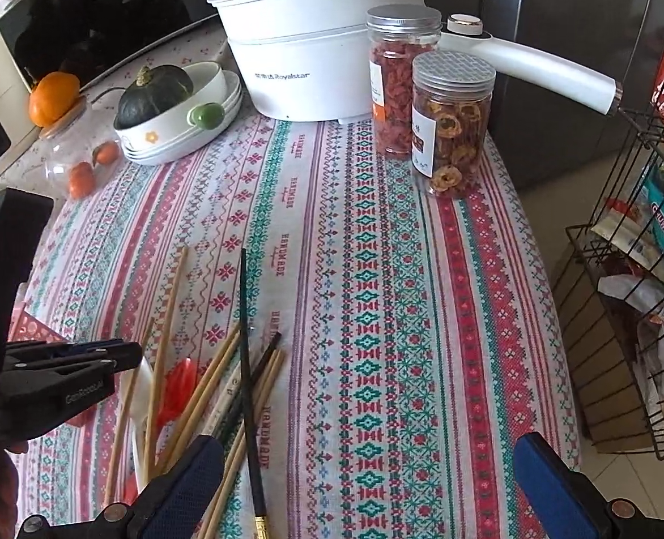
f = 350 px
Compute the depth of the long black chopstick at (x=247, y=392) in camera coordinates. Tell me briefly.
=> Depth: 214 mm.
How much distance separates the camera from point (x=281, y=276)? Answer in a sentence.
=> Its depth is about 271 mm.
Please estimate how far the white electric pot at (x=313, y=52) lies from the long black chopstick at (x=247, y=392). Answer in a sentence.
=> It's about 297 mm.
